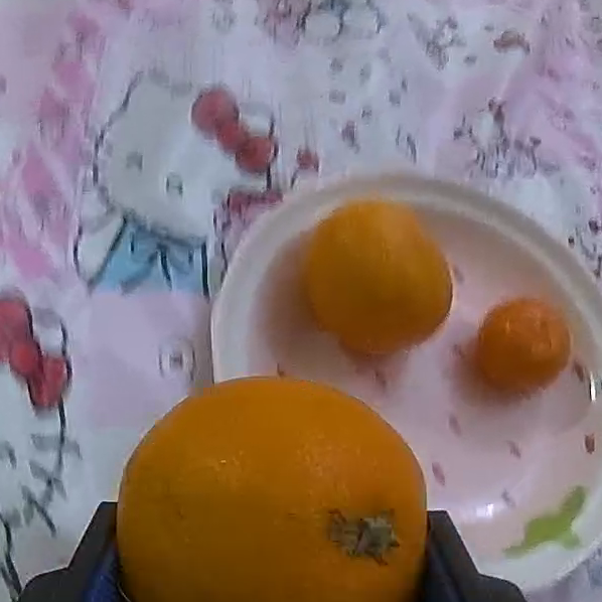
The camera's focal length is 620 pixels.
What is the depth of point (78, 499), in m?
0.202
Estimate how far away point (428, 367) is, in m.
0.272
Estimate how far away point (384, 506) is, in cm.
9.9
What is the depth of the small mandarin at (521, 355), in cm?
27.5
